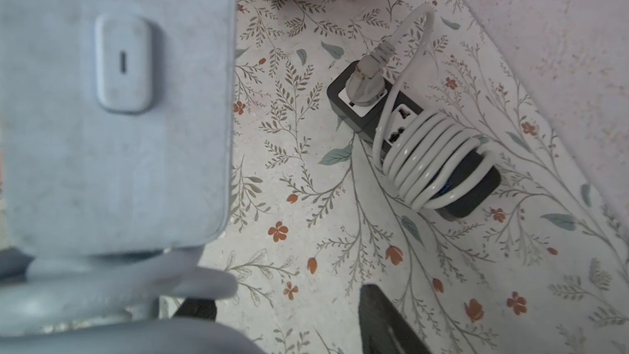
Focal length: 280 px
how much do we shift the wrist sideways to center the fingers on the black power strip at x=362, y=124 6.9 cm to the right.
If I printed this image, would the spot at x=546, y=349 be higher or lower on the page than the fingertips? Lower.
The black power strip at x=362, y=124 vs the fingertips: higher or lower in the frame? Higher.
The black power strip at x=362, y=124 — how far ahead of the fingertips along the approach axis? 17.7 cm.
